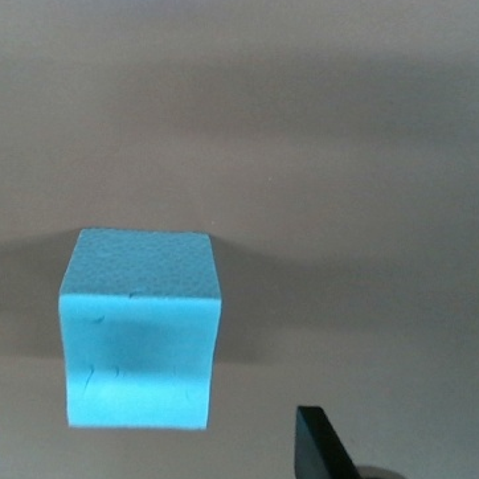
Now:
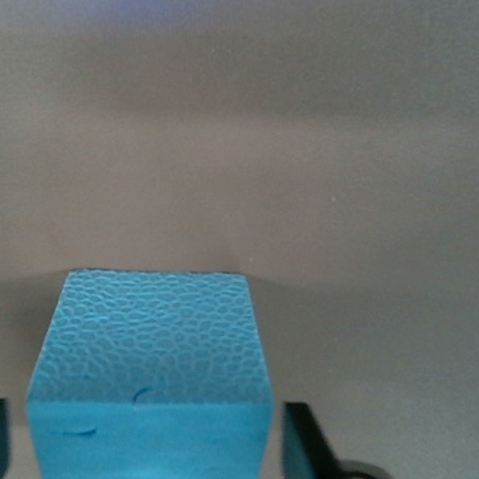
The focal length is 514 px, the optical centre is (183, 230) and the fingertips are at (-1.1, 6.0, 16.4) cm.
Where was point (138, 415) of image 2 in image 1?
[132, 308]
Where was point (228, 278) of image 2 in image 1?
[196, 235]
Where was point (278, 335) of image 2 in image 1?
[231, 280]
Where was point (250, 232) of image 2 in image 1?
[212, 201]
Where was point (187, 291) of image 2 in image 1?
[166, 242]
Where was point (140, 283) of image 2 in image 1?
[133, 237]
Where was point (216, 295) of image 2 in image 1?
[187, 245]
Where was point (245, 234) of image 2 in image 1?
[208, 203]
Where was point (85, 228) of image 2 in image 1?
[95, 196]
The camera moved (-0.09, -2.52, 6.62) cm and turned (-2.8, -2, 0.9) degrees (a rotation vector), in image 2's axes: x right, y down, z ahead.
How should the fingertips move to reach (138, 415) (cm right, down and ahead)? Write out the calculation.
Match in image 1: (132, 308)
Lens distortion: small
With the camera's turn undone = (132, 308) rotated by (2.8, 2, -0.9) degrees = (151, 283)
Parallax in y = 283 - 415 = -132 px
Pixels from centre = 283 - 230 = 53 px
Depth = (focal length × move down - pixels from centre × move ahead) / parallax = (514 × (-2.52) - 53 × 6.62) / (-132) = (-1295.28 - 350.86) / (-132) = -1646.14 / (-132) = 12.5 cm
Right of the camera = (x - centre x) × depth / focal length = (138 - 183) × 12.5 / 514 = -1.1 cm
Down from the camera = (y - centre y) × depth / focal length = (415 - 230) × 12.5 / 514 = 4.5 cm
From the fingertips = (right, down, depth) - fingertips = (-1.1, 4.5, 12.5) - (-1.1, 6.0, 16.4) = (0.0, -1.5, -3.9) cm
Would closing now pinch that exact spot? no
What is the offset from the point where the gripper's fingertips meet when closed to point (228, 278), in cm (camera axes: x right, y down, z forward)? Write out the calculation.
Match in image 1: (196, 235)
Lens distortion: small
With the camera's turn undone = (196, 235) rotated by (2.8, 2, -0.9) degrees = (214, 210)
Parallax in y = 210 - 278 = -68 px
Pixels from centre = 210 - 230 = -20 px
Depth = (focal length × move down - pixels from centre × move ahead) / parallax = (514 × (-2.52) - (-20) × 6.62) / (-68) = (-1295.28 - (-132.4)) / (-68) = -1162.88 / (-68) = 17.1 cm
Right of the camera = (x - centre x) × depth / focal length = (228 - 183) × 17.1 / 514 = 1.5 cm
Down from the camera = (y - centre y) × depth / focal length = (278 - 230) × 17.1 / 514 = 1.6 cm
From the fingertips = (right, down, depth) - fingertips = (1.5, 1.6, 17.1) - (-1.1, 6.0, 16.4) = (2.6, -4.4, 0.7) cm
Would closing now pinch that exact spot? no
